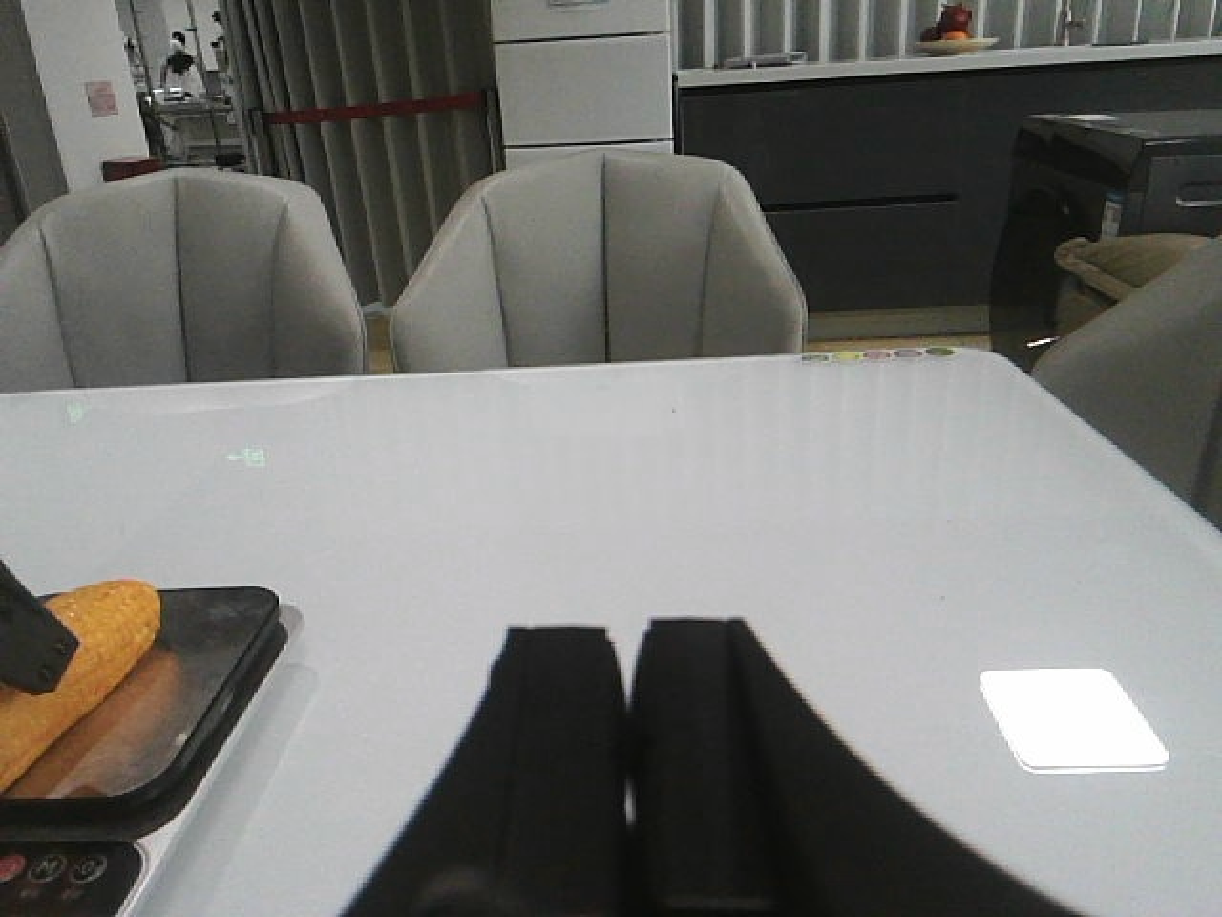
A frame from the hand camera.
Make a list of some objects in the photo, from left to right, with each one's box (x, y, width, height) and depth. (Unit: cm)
- gray upholstered chair: [0, 168, 367, 224]; 118.2 cm
- orange bread loaf: [0, 581, 160, 212]; 38.7 cm
- black electric griddle: [0, 586, 286, 255]; 34.7 cm
- gray upholstered chair: [391, 151, 415, 220]; 116.9 cm
- white square sheet: [980, 669, 189, 105]; 40.1 cm
- gray upholstered chair: [1033, 241, 189, 286]; 73.5 cm

